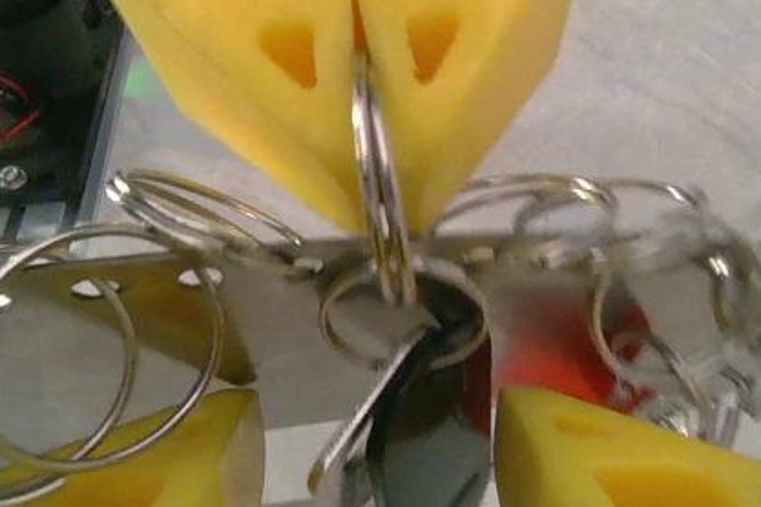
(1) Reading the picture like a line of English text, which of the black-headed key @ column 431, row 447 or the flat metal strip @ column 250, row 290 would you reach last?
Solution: The black-headed key.
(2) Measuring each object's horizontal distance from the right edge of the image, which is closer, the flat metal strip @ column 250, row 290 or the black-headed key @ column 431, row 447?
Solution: The black-headed key.
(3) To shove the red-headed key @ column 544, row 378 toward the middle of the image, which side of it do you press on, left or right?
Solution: Right.
